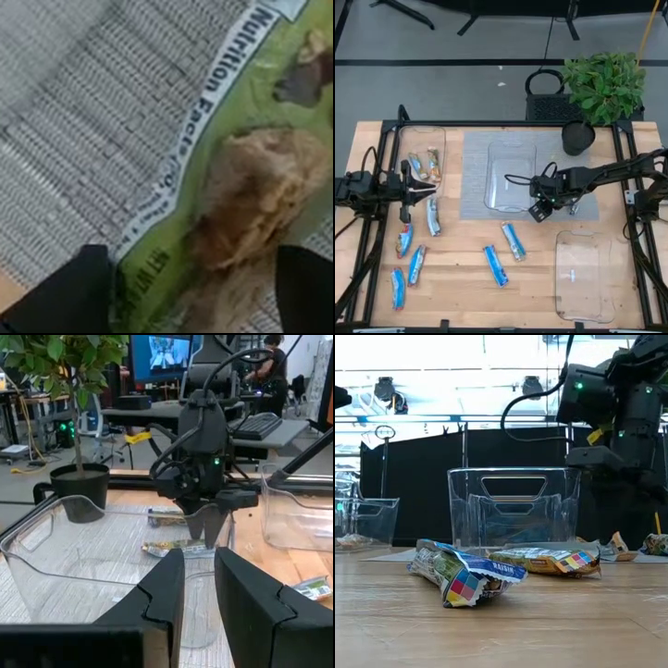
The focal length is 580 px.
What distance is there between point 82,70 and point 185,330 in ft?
0.192

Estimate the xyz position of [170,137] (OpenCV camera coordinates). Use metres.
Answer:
(0.001, -0.006, 0.124)

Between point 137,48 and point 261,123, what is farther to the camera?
point 137,48

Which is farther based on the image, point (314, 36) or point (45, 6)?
point (45, 6)

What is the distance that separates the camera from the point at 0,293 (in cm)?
13.8

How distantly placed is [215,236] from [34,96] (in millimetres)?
55

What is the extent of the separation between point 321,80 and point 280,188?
1.9 centimetres

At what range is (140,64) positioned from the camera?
0.399ft

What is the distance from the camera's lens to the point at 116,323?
0.334ft

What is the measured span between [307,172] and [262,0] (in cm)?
3.0

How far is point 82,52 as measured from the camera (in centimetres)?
12.3

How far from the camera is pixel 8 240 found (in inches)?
5.31

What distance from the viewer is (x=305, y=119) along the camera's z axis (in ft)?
0.307

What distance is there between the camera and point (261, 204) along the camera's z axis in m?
0.095

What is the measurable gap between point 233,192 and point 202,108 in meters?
0.015

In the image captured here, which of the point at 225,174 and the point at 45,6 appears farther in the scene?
the point at 45,6

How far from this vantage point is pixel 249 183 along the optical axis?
0.094 m

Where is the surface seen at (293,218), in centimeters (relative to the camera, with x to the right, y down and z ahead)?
(2.2, 0.9, 10.1)

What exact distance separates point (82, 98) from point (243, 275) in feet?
0.170

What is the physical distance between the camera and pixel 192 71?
4.74 inches

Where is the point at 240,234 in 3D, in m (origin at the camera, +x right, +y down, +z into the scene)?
(0.012, 0.012, 0.098)
